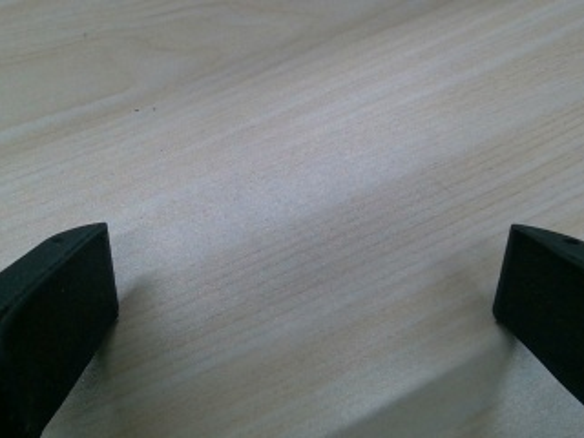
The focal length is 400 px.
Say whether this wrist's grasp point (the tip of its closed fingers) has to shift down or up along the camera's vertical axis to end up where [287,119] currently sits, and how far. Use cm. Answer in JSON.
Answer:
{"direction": "up", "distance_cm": 3.9}

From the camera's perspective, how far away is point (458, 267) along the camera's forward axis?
4.31 inches

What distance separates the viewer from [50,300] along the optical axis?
6.4 cm

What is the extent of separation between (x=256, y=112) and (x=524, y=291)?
89 mm

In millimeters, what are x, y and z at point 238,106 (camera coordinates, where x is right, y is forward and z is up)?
(-18, 129, 37)

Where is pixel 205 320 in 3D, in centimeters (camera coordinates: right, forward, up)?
(-2.2, 10.1, -2.6)

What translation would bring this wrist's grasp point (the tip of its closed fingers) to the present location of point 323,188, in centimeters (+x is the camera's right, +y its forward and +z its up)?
(0.6, 0.4, 1.6)

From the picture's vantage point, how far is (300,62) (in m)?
0.138

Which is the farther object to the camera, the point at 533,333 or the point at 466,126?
the point at 466,126

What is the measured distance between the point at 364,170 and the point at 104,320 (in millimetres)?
81

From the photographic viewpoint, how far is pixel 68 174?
0.116 meters

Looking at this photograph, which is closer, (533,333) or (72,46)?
(533,333)

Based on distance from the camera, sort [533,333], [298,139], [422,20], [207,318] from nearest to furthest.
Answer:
[533,333]
[207,318]
[298,139]
[422,20]

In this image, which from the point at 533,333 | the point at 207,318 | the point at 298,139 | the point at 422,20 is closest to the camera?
the point at 533,333

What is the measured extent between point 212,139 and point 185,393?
0.240 feet

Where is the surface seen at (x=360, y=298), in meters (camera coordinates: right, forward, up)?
(0.018, 0.105, -0.021)

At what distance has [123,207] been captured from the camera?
11.2cm

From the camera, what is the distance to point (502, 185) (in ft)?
0.395

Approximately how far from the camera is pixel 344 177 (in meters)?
0.119

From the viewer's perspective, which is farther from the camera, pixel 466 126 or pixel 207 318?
pixel 466 126

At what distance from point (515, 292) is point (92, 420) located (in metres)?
0.099

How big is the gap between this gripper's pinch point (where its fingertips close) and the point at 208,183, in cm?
3.3

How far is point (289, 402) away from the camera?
0.094 metres

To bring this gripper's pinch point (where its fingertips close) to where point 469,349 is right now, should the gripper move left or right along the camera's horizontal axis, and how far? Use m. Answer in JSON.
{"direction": "right", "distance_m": 0.041}

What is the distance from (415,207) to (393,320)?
0.034 m

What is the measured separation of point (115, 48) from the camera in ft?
0.451
